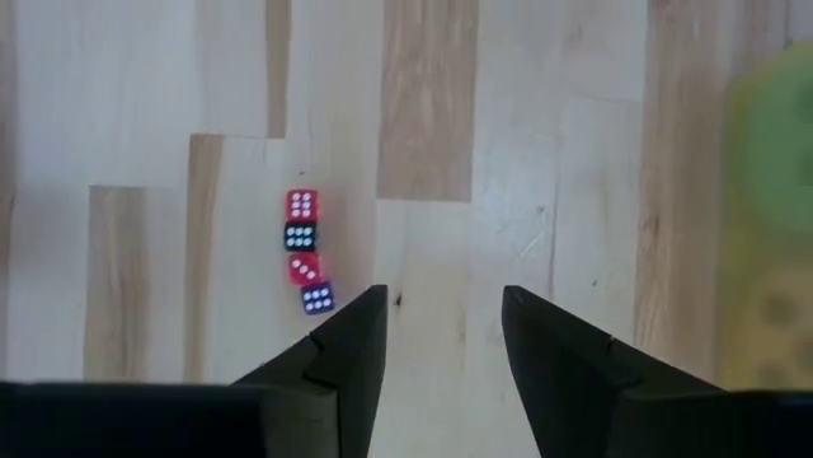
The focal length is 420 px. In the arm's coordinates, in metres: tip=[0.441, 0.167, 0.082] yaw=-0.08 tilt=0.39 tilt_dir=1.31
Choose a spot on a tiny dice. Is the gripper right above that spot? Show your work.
Tiny dice: at (304, 244)
Where the gripper would land: (418, 274)
Offset right in the image: about -0.052 m
Offset up in the image: about 0.014 m
Image right, in the arm's axes = (cos(yaw), sin(yaw)) = (cos(-0.08), sin(-0.08)) = (0.997, -0.080)
Image up, in the arm's axes = (-sin(yaw), cos(yaw)) = (0.080, 0.997)
Move = offset right * image right + offset up * image up = -0.052 * (0.997, -0.080) + 0.014 * (0.080, 0.997) = (-0.051, 0.018) m
Goal = tip + move = (0.441, 0.167) + (-0.051, 0.018) = (0.390, 0.185) m
Distance to move = sqrt((-0.051)^2 + 0.018^2) = 0.054 m
Lined up (within 0.02 m)? 0.054 >= 0.02, so no
